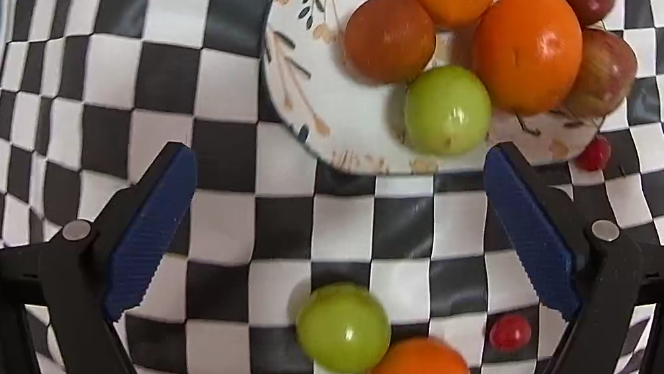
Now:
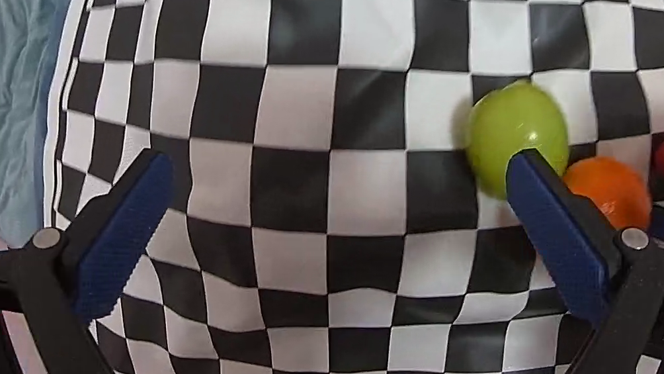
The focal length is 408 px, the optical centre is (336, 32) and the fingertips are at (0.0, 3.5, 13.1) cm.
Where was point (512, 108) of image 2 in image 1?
[333, 313]
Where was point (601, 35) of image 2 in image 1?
[448, 224]
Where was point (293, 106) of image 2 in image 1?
[154, 287]
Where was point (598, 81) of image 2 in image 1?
[437, 268]
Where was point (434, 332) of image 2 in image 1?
out of view
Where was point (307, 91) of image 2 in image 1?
[165, 275]
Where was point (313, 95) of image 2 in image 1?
[169, 279]
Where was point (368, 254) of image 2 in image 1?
out of view
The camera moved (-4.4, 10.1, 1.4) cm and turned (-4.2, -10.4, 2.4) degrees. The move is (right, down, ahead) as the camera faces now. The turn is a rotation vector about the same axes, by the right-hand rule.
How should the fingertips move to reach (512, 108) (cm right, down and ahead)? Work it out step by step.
Same point in image 1: (333, 313)
Lens distortion: too large to triangulate
Depth by eye ≈ 17.6 cm
Right of the camera ≈ 8.3 cm
Down from the camera ≈ 3.6 cm
Offset = (right, down, depth) - fingertips = (8.3, 3.6, 17.6) - (0.0, 3.5, 13.1) = (8.3, 0.1, 4.5) cm
Between the fingers? no
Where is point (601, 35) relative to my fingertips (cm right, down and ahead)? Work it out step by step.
Same point in image 1: (448, 224)
Lens distortion: too large to triangulate
Depth by eye ≈ 21.1 cm
Right of the camera ≈ 16.2 cm
Down from the camera ≈ 0.2 cm
Offset = (right, down, depth) - fingertips = (16.2, 0.2, 21.1) - (0.0, 3.5, 13.1) = (16.2, -3.3, 8.0) cm
Between the fingers? no
